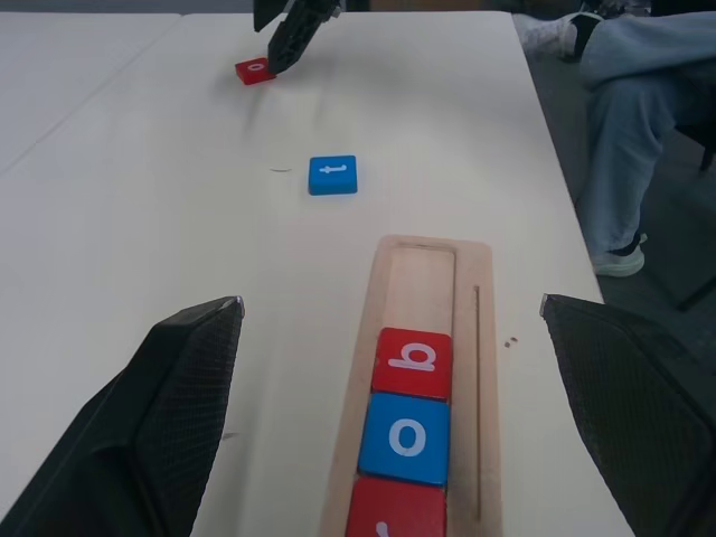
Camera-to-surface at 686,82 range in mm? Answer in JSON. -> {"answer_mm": 852}
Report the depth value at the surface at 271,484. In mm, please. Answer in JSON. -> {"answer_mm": 164}
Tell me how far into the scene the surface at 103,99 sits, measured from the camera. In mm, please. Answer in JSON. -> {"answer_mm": 381}
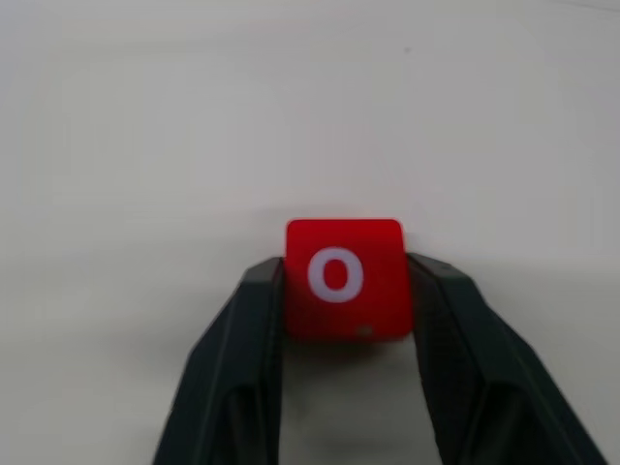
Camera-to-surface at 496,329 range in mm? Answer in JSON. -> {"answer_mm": 66}
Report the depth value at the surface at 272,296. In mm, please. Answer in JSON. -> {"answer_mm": 74}
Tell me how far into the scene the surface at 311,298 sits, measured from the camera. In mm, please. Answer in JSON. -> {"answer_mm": 90}
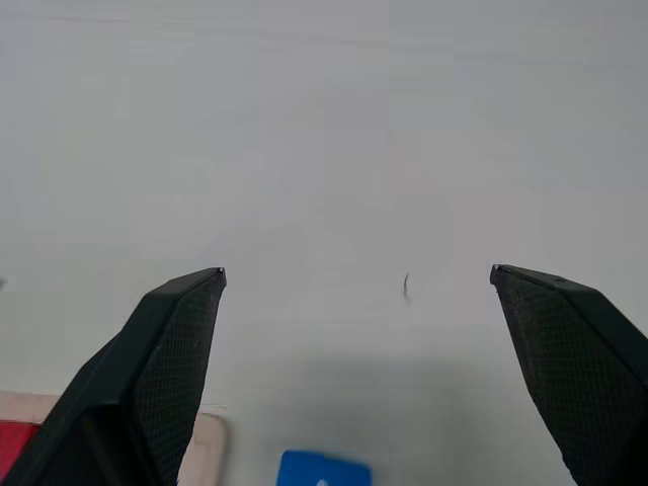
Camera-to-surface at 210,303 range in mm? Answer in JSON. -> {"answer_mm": 92}
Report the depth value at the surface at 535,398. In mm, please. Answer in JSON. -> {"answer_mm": 83}
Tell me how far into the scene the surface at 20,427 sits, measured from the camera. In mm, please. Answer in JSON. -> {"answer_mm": 144}
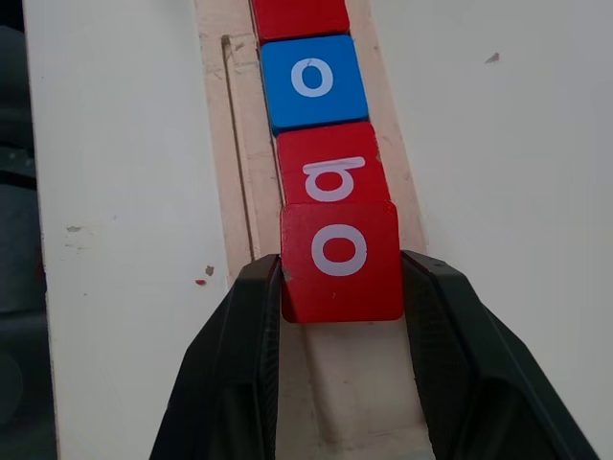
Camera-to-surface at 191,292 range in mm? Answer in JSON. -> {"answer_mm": 121}
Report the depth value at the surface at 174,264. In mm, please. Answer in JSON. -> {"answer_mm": 123}
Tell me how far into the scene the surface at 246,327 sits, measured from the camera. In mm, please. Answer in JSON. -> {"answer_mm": 67}
